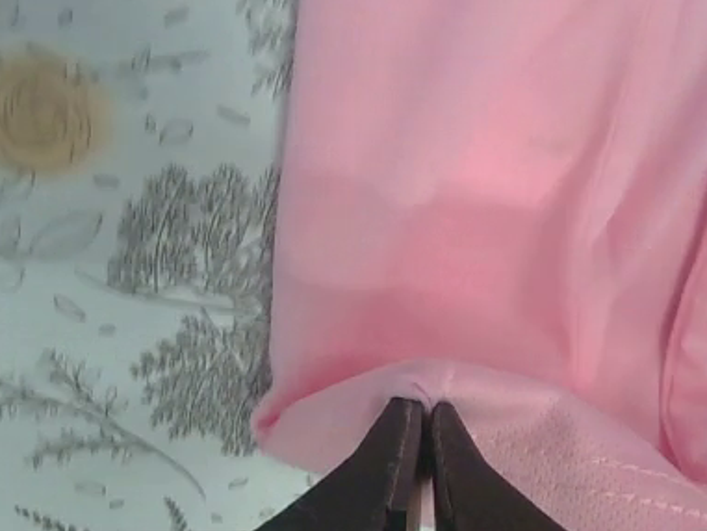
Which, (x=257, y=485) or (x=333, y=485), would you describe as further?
(x=257, y=485)

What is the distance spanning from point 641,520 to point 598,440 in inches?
0.82

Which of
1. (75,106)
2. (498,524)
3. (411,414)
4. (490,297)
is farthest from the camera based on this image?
(490,297)

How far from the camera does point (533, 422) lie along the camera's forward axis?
15.7 cm

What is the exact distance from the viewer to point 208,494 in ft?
0.763

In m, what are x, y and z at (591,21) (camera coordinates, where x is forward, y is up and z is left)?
(0.199, 0.067, -0.065)

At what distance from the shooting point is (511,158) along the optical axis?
20.4cm

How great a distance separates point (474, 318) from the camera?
0.211m

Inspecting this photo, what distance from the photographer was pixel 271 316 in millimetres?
215

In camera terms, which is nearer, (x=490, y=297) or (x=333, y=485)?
(x=333, y=485)

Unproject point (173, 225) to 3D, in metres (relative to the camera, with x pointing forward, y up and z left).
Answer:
(0.203, 0.010, 0.048)

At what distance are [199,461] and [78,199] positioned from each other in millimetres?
87

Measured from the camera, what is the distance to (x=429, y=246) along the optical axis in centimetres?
20.5

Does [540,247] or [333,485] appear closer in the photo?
[333,485]

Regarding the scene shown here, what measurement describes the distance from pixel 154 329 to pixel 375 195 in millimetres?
73

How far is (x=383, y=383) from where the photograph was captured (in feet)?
0.574

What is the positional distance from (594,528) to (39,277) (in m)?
0.155

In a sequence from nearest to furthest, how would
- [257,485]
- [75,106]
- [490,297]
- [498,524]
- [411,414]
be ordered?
[498,524] < [411,414] < [75,106] < [490,297] < [257,485]

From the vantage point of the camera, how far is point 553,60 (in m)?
0.201

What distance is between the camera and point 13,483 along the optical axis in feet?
0.724

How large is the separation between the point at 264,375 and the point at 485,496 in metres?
0.140

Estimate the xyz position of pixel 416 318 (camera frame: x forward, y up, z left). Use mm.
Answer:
(209, -15, -18)

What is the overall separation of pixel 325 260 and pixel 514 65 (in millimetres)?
74
